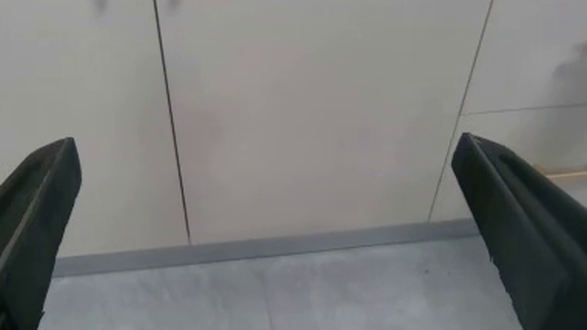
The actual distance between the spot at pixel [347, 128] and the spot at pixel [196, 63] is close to 24.6 cm.
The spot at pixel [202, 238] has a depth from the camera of 84.5 cm.
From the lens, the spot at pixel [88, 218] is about 75.8 cm away.
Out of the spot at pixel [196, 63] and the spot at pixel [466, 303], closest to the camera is the spot at pixel [196, 63].
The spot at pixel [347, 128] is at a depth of 74.9 cm.
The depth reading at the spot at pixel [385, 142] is 78.1 cm.
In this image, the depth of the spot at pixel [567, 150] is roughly 87.2 cm.
